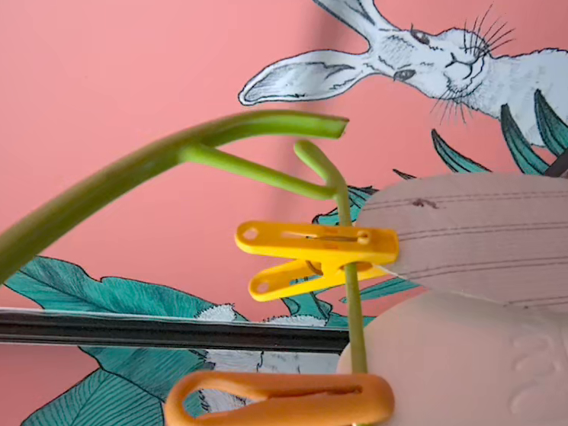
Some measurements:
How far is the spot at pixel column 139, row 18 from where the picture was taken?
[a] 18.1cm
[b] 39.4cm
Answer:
[b]
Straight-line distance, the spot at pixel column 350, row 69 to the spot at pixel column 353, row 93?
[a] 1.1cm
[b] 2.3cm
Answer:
[b]
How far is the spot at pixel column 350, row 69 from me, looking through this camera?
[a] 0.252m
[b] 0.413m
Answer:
[b]
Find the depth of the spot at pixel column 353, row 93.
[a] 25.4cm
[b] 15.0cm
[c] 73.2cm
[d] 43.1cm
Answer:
[d]
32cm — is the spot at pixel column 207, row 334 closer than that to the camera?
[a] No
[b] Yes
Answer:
[a]
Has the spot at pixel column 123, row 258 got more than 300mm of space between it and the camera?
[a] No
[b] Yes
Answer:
[b]
